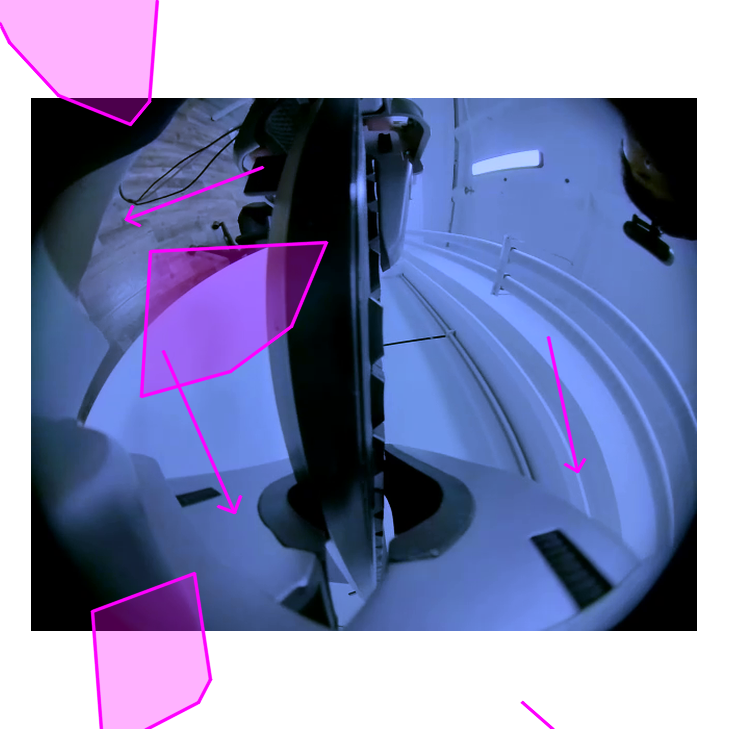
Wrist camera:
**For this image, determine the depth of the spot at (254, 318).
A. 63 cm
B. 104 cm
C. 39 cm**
C.

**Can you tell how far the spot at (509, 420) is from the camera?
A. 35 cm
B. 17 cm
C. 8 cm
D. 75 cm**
D.

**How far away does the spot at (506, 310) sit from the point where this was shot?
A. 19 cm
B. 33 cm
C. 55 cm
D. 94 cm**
D.

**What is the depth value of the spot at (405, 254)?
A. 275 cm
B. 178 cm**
A.

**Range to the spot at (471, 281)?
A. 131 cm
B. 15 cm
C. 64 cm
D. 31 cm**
A.

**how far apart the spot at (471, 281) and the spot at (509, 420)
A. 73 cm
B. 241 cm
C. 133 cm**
C.

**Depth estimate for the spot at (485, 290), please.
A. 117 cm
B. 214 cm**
A.

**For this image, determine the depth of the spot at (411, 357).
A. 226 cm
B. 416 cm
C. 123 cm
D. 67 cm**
C.

